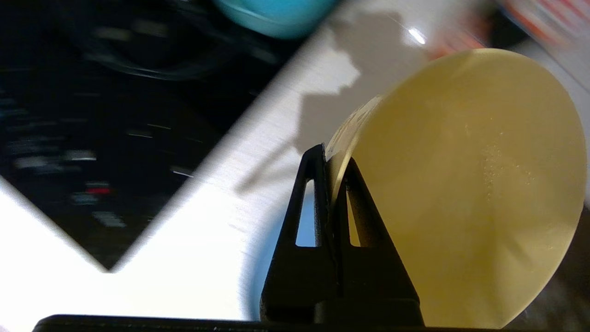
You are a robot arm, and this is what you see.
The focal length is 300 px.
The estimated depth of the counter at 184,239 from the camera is 30.6 centimetres.
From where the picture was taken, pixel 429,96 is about 14.6 centimetres away.
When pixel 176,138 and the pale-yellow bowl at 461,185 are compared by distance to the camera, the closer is the pale-yellow bowl at 461,185.
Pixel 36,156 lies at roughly 29.3 centimetres from the camera.
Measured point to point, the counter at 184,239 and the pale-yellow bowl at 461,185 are 25.7 centimetres apart.
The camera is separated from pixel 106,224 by 29.8 centimetres.
